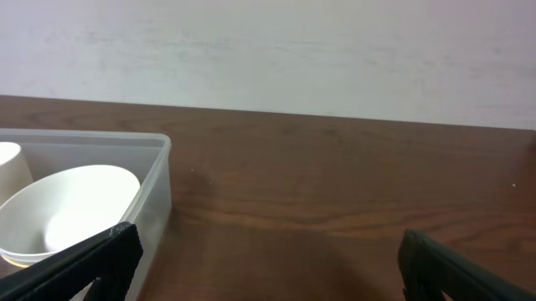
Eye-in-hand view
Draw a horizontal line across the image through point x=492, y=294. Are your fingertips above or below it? above
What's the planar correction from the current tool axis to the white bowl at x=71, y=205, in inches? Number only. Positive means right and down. [-7.9, 3.8]
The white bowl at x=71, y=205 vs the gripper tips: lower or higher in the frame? higher
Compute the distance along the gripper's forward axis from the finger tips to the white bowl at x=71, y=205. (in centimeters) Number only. 15.4
